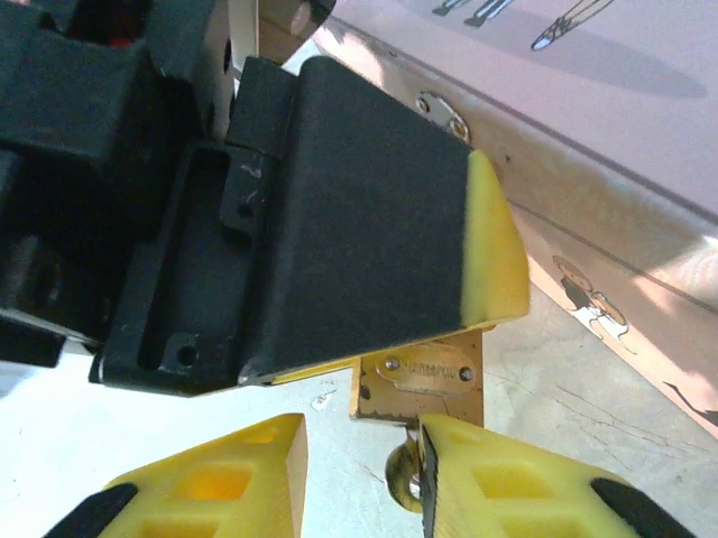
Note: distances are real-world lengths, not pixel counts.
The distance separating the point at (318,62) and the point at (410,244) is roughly 3.9 cm.
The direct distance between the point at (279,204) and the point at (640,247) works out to 6.6 cm.
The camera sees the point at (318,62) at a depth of 8.2 cm.
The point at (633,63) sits 8.4 cm from the camera.
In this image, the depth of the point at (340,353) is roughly 6.8 cm.
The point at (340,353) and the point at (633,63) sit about 7.9 cm from each other.
